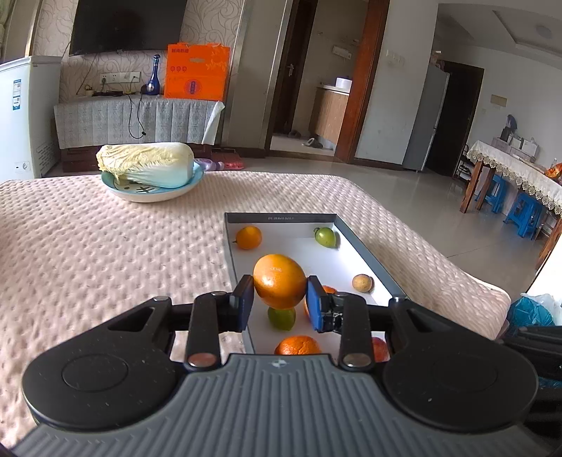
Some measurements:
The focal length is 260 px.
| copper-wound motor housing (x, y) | can't see any copper-wound motor housing |
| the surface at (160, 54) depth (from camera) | 155 centimeters |
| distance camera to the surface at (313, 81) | 330 centimeters |
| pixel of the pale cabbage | (145, 163) |
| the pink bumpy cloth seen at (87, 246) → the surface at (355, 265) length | 37 centimeters |
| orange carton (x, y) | (197, 71) |
